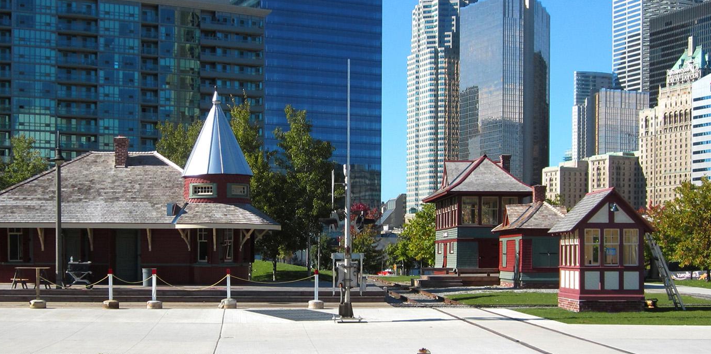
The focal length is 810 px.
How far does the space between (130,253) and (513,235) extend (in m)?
21.1

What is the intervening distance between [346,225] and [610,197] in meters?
9.97

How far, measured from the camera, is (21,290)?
30.2 meters

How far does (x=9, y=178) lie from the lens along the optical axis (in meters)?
52.9

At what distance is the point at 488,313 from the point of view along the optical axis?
87.5ft

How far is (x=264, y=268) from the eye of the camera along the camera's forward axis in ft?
216

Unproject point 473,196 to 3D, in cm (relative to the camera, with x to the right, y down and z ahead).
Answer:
(702, 118, 4914)

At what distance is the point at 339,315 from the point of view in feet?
79.9

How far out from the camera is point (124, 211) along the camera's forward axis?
114 ft

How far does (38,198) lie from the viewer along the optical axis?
35188 millimetres

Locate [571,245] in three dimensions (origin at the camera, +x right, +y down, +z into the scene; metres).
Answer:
(7.58, 2.41, 28.95)

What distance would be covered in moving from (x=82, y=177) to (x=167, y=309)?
12.8 meters

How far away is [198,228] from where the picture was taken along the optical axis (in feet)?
111

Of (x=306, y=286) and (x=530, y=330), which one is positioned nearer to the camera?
(x=530, y=330)

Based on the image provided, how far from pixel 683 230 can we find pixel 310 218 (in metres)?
25.3

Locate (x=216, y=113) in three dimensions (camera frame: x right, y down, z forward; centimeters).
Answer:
(-653, -296, 3787)

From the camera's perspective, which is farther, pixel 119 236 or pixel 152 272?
pixel 119 236

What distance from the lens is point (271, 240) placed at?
4892 centimetres

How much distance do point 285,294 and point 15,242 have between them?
12791mm

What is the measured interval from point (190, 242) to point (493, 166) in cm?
2263

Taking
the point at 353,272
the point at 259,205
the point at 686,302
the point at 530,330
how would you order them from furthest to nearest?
1. the point at 259,205
2. the point at 686,302
3. the point at 353,272
4. the point at 530,330

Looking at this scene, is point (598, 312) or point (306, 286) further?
point (306, 286)

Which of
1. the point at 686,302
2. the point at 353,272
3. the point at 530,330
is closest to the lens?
the point at 530,330
